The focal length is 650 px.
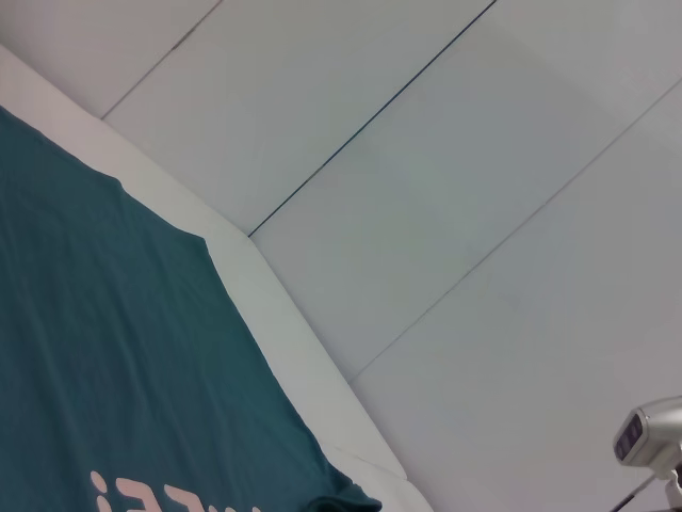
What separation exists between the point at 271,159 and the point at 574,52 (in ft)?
1.734

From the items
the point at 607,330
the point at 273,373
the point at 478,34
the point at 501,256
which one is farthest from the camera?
the point at 478,34

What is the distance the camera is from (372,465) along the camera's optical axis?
0.792 m

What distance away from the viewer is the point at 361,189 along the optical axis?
1157 mm

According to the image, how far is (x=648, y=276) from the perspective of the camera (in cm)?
87.2

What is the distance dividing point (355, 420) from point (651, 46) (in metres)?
0.709

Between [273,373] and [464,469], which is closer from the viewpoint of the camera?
[273,373]

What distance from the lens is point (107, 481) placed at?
1.148 feet

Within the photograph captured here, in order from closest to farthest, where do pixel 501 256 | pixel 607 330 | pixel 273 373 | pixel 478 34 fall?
1. pixel 273 373
2. pixel 607 330
3. pixel 501 256
4. pixel 478 34

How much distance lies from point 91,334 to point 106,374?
0.129ft

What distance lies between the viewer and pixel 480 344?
94.9cm

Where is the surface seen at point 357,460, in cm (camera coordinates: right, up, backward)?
(2.7, -23.2, -75.6)

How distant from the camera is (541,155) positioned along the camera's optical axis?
39.90 inches

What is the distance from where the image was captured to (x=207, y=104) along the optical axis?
1028 millimetres

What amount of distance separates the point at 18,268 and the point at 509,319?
68.8cm

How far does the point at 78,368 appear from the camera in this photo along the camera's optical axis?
0.409 meters

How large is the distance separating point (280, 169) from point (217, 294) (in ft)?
1.519

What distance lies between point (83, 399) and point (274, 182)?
0.832 metres

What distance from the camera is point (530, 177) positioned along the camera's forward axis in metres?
1.010

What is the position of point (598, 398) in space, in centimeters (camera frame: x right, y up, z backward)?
(34.0, -17.8, -84.3)

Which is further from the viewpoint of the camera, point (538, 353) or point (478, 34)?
point (478, 34)

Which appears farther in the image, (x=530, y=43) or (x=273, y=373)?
(x=530, y=43)

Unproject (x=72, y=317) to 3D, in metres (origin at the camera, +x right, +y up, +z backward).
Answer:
(-0.181, -0.039, -0.453)
